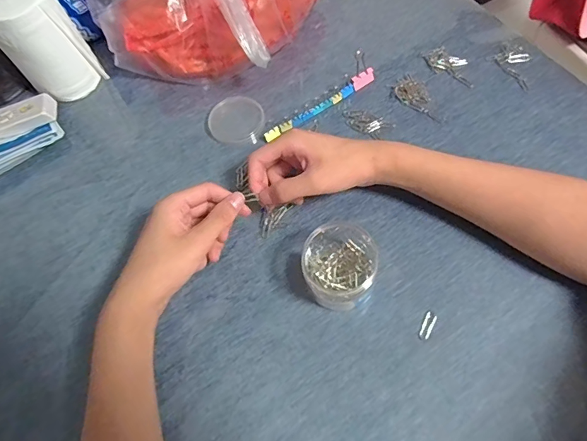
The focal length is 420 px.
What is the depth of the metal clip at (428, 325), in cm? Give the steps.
Opposite edges: (433, 312), (421, 340)
Physical size ≈ 2.7 cm
Size in pixels = sqrt((433 - 421)^2 + (340 - 312)^2) = 30 px
Distance from the camera = focal length * physical size / size in pixels = 420 * 2.7 / 30 = 37.8 cm
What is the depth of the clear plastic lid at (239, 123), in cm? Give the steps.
Opposite edges: (206, 122), (265, 122)
Physical size ≈ 7.4 cm
Size in pixels = 265 - 206 = 59 px
Distance from the camera = focal length * physical size / size in pixels = 420 * 7.4 / 59 = 52.7 cm
